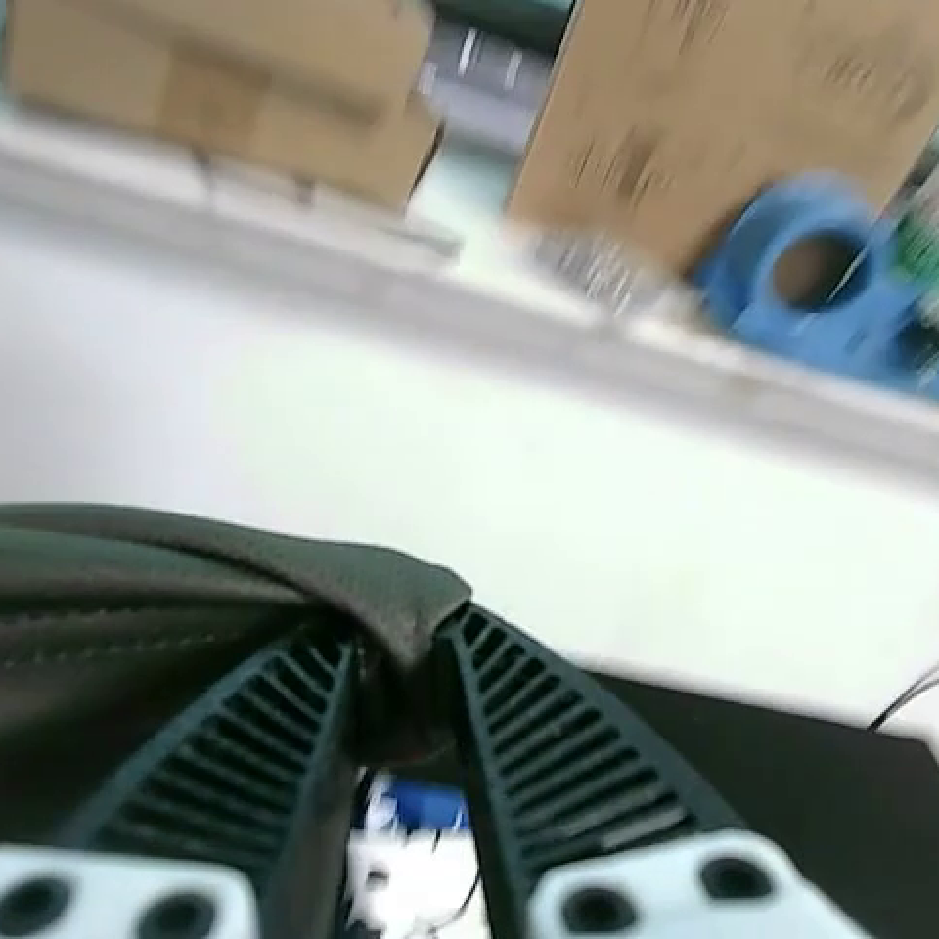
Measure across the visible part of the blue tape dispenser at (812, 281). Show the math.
Physical size ≈ 14.8 cm
Opposite edges: (743, 215), (935, 400)
Size in pixels = √((935 − 743)² + (400 − 215)²) = 267 px
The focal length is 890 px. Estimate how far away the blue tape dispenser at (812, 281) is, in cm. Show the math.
Distance = focal length × physical size / size in pixels = 890 × 14.8 / 267 = 49.3 cm
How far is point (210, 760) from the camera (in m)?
0.10
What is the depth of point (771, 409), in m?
0.49
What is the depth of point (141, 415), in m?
0.51
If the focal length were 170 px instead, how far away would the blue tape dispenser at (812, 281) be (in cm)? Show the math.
Distance = focal length × physical size / size in pixels = 170 × 14.8 / 267 = 9.4 cm
